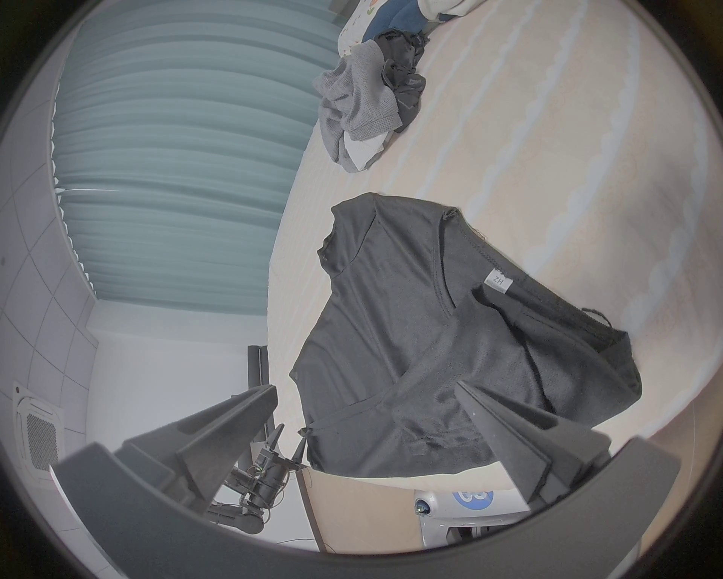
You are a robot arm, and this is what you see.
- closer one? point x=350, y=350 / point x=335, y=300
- Point x=350, y=350.
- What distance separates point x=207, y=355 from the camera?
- 199.8 centimetres.
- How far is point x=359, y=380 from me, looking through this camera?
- 28.2 centimetres.
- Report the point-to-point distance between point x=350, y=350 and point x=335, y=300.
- 9.9 centimetres.
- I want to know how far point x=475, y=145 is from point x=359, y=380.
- 33.4 centimetres.
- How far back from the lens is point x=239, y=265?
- 184.5 centimetres.
